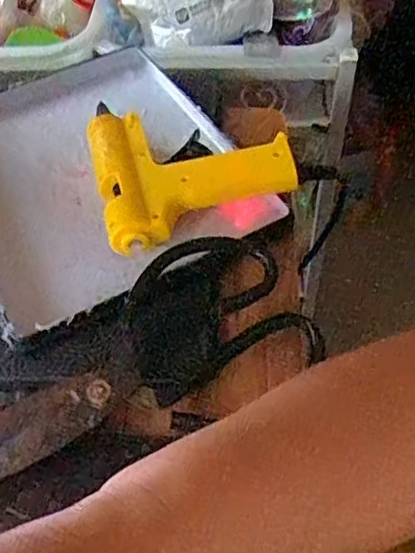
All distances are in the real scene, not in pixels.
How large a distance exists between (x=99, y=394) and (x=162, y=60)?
0.336 metres

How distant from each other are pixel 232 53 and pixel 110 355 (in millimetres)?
314

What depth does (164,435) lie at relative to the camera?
295 mm

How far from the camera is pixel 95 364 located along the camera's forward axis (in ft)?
1.011

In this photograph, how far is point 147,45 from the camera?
0.539m

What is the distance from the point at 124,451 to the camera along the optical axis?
0.962 feet

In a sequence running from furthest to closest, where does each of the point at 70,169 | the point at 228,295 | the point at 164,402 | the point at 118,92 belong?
the point at 118,92 > the point at 70,169 > the point at 228,295 > the point at 164,402

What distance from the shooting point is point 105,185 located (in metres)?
0.374

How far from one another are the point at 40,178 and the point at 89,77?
10.9 cm

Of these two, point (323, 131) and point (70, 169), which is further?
point (323, 131)

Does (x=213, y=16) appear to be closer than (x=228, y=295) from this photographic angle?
No

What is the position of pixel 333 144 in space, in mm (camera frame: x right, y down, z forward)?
(125, -132, 580)

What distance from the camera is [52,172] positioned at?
42.0cm

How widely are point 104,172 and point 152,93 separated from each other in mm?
147

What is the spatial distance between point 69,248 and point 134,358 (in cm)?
10.2

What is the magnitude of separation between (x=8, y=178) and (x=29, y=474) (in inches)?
8.67

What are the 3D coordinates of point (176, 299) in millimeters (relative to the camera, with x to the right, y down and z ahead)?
(-18, 13, 333)

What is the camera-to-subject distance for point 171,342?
0.320m

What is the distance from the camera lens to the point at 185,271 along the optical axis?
1.108ft

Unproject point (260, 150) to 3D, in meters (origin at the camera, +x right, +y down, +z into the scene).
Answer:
(0.034, -0.080, 0.368)

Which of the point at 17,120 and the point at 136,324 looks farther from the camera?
the point at 17,120

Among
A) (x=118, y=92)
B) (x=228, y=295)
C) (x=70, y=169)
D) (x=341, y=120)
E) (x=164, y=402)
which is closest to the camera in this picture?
(x=164, y=402)

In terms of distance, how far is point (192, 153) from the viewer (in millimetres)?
394
